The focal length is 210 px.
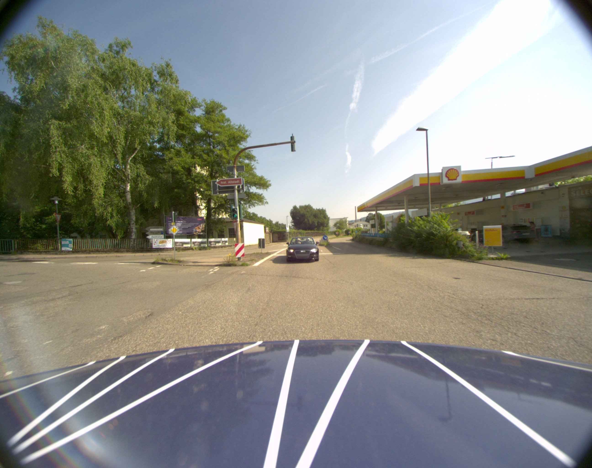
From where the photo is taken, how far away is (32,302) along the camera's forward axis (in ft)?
17.8

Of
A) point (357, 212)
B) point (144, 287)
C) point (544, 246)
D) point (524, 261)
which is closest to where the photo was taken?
point (144, 287)

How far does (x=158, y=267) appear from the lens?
35.2 ft

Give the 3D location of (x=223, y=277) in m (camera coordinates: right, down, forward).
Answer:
(-2.97, 1.68, 8.45)

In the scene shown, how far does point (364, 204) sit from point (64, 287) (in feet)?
93.9

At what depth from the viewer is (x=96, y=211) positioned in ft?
49.6

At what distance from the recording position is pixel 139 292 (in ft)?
20.7

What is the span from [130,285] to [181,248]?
40.9ft

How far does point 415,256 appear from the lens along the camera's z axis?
13539mm

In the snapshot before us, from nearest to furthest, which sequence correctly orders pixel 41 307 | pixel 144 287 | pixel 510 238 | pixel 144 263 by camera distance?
pixel 41 307
pixel 144 287
pixel 144 263
pixel 510 238

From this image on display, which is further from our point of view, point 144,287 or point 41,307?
point 144,287

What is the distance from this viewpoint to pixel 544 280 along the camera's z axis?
6731 mm

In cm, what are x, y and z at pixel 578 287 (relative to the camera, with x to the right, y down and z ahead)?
(799, 144, 591)

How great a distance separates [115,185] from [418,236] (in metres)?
23.0

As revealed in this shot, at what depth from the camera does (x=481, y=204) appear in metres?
22.1

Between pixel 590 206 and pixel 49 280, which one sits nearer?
pixel 49 280

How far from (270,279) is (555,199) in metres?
22.1

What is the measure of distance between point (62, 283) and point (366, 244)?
83.9 ft

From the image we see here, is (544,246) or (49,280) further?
(544,246)

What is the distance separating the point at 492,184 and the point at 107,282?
22.0 m

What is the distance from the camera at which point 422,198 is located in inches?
845

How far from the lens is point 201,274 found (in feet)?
29.7

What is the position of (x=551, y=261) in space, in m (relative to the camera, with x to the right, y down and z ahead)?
(11.65, 1.17, 9.52)
